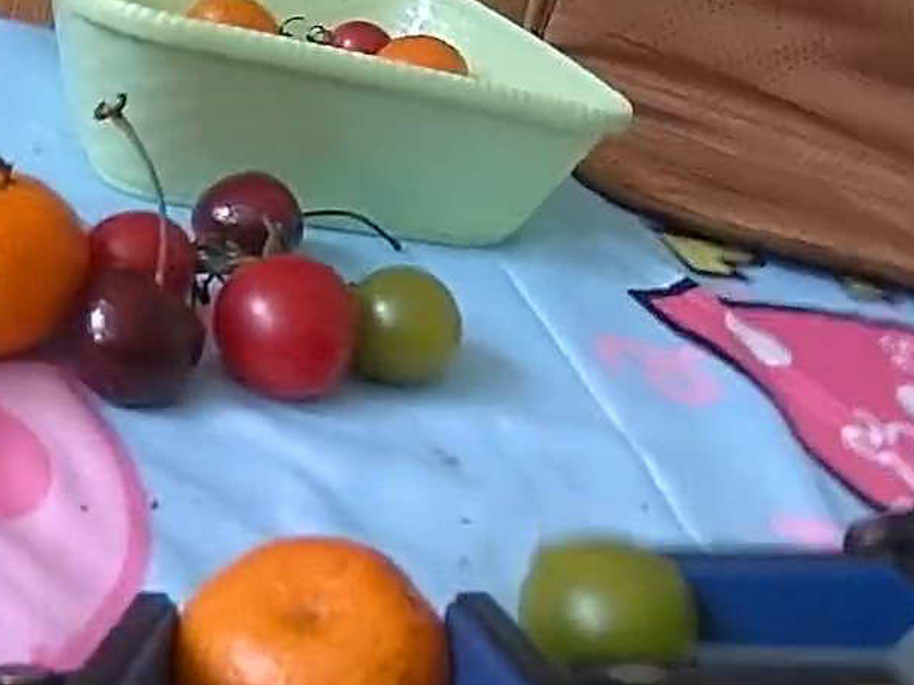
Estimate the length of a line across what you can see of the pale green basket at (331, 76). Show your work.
True size ≈ 15.4 cm
Edges: (58, 43), (595, 146)
Size in pixels = sqrt((595 - 58)^2 + (146 - 43)^2) = 547 px
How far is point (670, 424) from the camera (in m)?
0.278
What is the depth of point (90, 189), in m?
0.298
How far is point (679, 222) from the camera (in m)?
0.416
